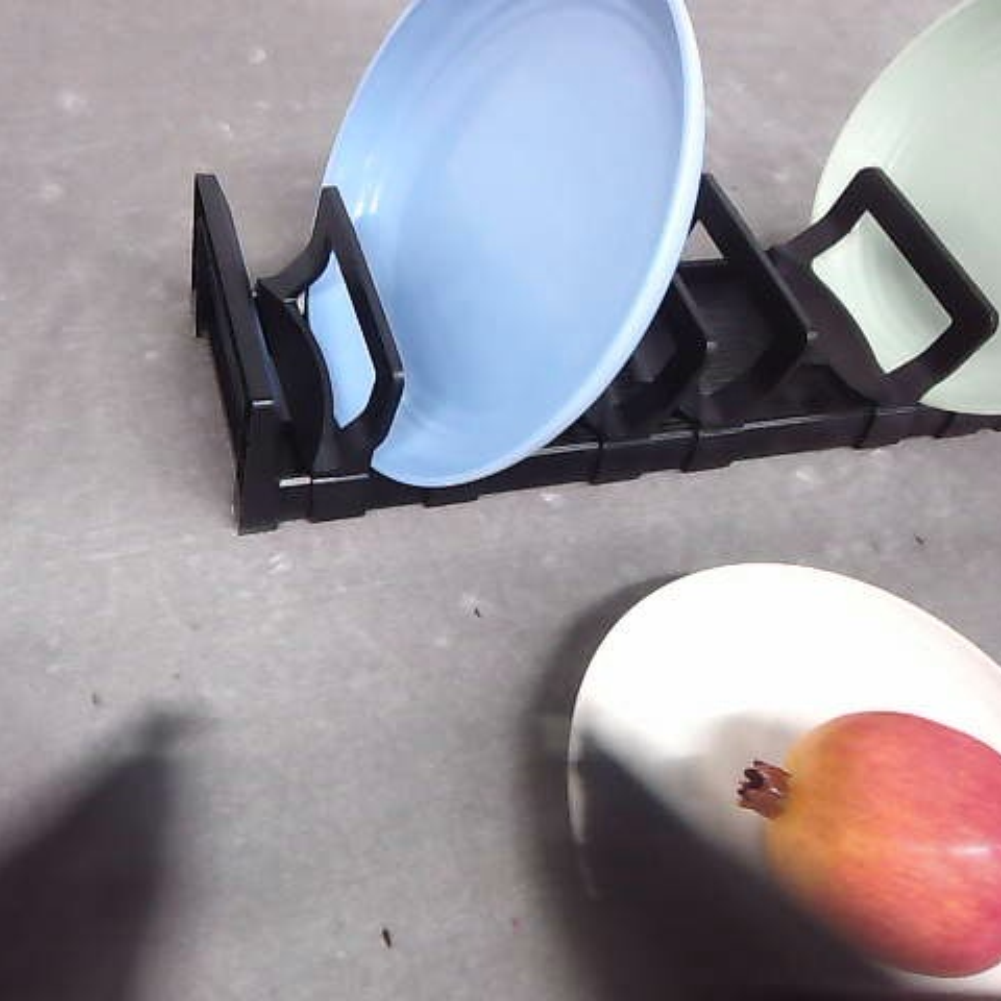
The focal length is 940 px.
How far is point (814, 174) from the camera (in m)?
0.58
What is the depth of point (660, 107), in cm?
29.1
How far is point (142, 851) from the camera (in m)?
0.09
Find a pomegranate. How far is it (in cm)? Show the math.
Pixel: (885, 808)
Edges: (875, 712), (875, 958)
Size in pixels = 958 − 712 = 246 px
Physical size ≈ 7.2 cm
Distance from the camera = focal length × physical size ÷ size in pixels = 940 × 7.2 ÷ 246 = 27.5 cm
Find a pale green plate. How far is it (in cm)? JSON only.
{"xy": [933, 124], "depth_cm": 46.1}
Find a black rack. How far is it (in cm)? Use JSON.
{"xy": [751, 365], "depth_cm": 41.8}
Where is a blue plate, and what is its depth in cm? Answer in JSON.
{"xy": [516, 165], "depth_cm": 35.5}
